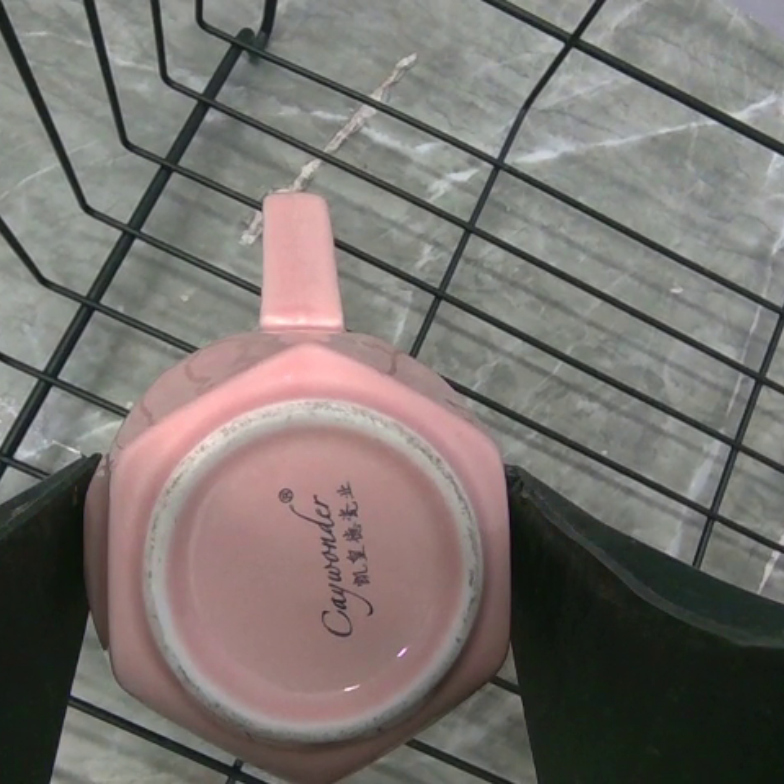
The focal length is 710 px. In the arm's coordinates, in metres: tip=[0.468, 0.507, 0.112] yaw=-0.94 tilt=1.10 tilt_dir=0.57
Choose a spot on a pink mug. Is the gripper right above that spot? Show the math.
Pink mug: pixel (298, 505)
Spot straight below the gripper: (300, 477)
Gap right in the picture ≈ -0.004 m
Gap up in the picture ≈ -0.009 m
Picture right, in the arm's axes = (cos(yaw), sin(yaw)) = (cos(-0.94), sin(-0.94)) = (0.590, -0.808)
Picture up, in the arm's axes = (-sin(yaw), cos(yaw)) = (0.808, 0.590)
Move = gap right * picture right + gap up * picture up = -0.004 * (0.590, -0.808) + (-0.009) * (0.808, 0.590) = (-0.010, -0.002) m
New position = tip + move = (0.468, 0.507) + (-0.010, -0.002) = (0.458, 0.505) m
Length of the move = sqrt((-0.010)^2 + (-0.002)^2) = 0.010 m
Lined up (within 0.02 m)? 0.010 < 0.02, so yes
